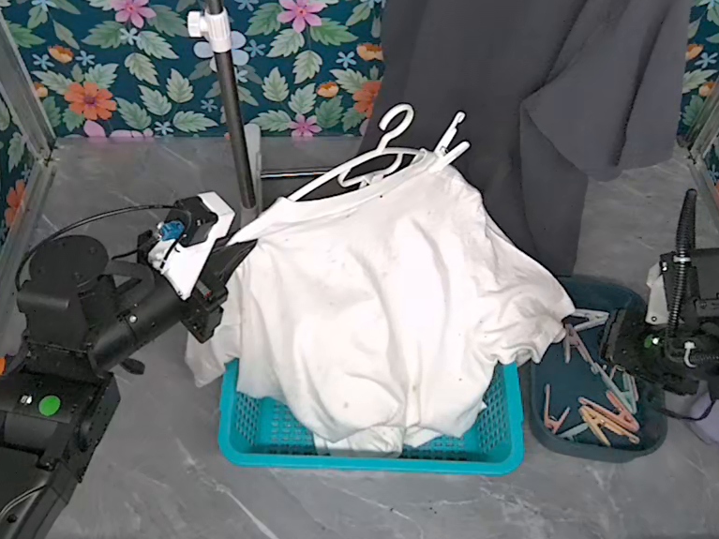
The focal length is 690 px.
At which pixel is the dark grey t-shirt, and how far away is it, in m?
(538, 16), 0.710 m
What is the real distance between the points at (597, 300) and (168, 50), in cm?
77.2
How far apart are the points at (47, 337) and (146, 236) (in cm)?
13.6
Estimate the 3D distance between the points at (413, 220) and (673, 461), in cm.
45.8
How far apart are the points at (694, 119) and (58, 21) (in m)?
1.10
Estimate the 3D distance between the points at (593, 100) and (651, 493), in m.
0.51
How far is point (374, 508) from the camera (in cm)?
83.8
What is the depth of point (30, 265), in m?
0.51
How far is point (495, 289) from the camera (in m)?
0.84
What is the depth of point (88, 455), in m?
0.53
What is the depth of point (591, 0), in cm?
66.5
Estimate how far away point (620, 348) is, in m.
0.75
